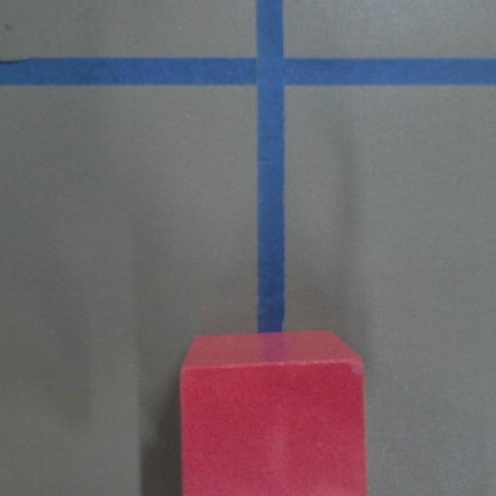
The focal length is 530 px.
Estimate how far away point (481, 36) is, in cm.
19.9
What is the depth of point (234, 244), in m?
0.195
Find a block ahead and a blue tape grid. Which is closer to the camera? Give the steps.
Block ahead: at (274, 406), depth ≈ 14.3 cm
Blue tape grid: at (268, 70), depth ≈ 19.7 cm
Compare the depths: 14.3 < 19.7
Closer to the camera: block ahead
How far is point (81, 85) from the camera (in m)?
0.196
